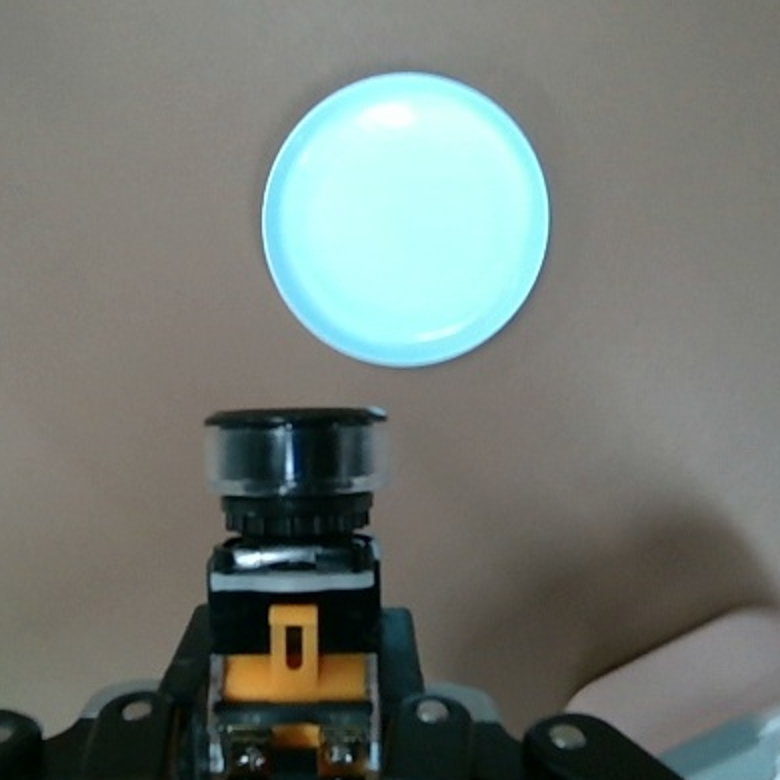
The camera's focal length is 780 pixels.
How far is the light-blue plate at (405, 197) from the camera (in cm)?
50.0
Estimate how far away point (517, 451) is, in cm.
55.3
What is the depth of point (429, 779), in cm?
9.5
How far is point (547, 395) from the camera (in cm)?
54.1
